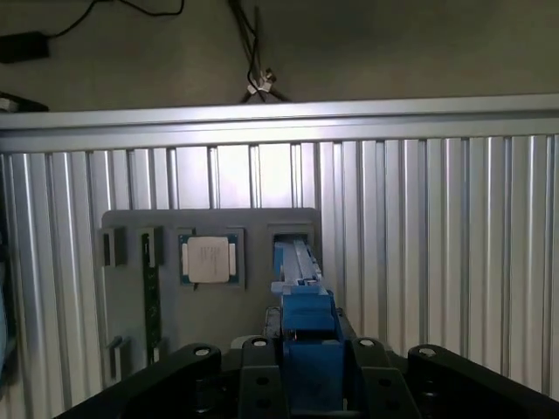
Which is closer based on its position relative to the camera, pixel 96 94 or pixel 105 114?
pixel 105 114

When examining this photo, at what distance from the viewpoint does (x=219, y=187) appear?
327mm

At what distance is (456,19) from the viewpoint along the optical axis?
1.090 meters

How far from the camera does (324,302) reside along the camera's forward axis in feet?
0.409

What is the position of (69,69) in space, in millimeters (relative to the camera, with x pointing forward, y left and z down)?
(1130, 697, -479)

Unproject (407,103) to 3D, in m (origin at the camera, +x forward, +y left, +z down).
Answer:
(0.319, -0.120, -0.103)

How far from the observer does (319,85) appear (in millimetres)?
1104

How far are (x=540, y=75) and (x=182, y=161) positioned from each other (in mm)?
1271

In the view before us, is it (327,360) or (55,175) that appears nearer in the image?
(327,360)

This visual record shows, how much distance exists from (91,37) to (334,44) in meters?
0.801

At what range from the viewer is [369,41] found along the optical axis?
3.594 feet

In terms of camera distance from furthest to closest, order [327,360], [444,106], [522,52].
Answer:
[522,52] → [444,106] → [327,360]

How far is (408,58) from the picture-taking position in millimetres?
1095

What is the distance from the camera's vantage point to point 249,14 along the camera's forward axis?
110.2cm

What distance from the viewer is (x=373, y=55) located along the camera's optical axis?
1.097 metres

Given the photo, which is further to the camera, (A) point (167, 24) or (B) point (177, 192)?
(A) point (167, 24)

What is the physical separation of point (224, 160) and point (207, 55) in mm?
935

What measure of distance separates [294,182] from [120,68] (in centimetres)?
106.4

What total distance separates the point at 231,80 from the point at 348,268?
95.2cm

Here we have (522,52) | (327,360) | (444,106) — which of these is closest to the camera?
(327,360)

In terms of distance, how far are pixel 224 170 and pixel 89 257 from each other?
0.513 ft

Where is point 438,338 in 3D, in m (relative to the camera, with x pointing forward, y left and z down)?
(0.332, -0.155, 0.122)

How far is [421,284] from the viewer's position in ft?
1.082
